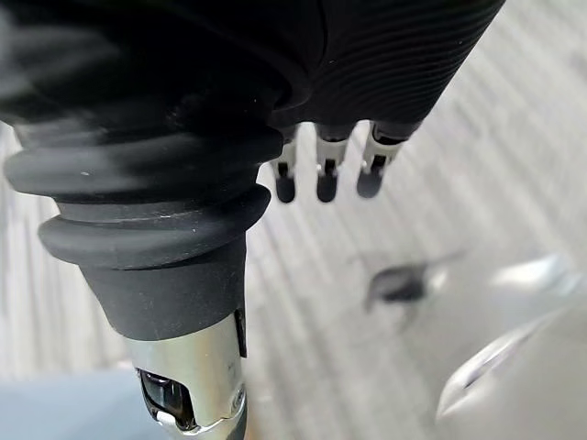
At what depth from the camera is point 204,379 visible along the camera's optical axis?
0.080 meters

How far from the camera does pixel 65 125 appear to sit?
47 millimetres

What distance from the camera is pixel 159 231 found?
0.058 m

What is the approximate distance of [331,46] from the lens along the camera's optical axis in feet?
0.206

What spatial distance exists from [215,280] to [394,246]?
24.19 inches

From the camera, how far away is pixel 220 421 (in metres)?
0.089

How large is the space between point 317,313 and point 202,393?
0.570 m

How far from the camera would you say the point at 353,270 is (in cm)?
63.1

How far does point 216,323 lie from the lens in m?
0.078

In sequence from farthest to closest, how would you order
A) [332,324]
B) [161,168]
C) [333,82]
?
[332,324] > [333,82] > [161,168]

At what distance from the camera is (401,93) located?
0.274ft

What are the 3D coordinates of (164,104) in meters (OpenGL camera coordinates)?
(-0.021, 0.022, -0.049)

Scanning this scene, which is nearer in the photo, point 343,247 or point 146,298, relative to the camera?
point 146,298

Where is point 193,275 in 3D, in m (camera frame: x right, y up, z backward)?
(-0.023, -0.011, -0.067)

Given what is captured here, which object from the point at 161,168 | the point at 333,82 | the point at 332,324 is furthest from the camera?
the point at 332,324

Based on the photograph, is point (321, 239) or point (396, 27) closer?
point (396, 27)

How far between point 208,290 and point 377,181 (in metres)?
0.133

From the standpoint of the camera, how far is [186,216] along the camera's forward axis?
6.0cm

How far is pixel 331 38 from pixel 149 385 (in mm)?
102

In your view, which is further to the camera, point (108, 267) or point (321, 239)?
point (321, 239)

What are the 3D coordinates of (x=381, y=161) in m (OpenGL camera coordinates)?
(0.051, 0.038, -0.150)

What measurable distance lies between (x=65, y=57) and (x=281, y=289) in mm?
638
